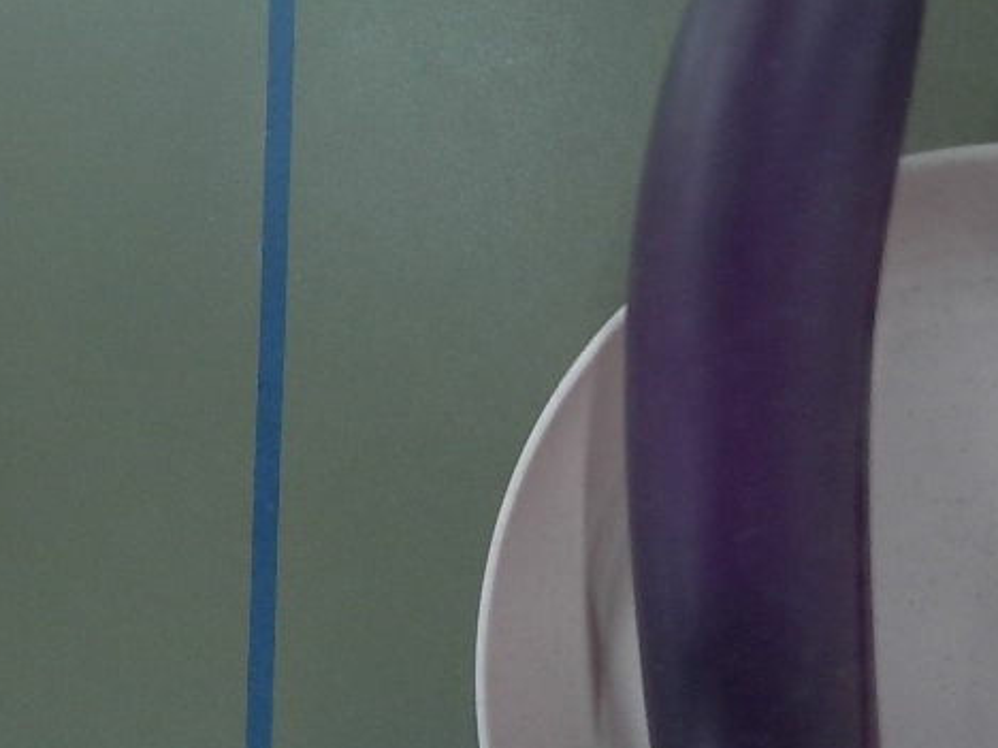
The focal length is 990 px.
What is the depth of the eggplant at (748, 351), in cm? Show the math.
Actual span: about 4.0 cm
Edges: (627, 346), (870, 357)
Span in pixels = sqrt((870 - 627)^2 + (357 - 346)^2) = 243 px
Depth = focal length * actual span / span in pixels = 990 * 4.0 / 243 = 16.3 cm
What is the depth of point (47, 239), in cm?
35.0
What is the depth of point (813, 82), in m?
0.151
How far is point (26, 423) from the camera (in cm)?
35.0
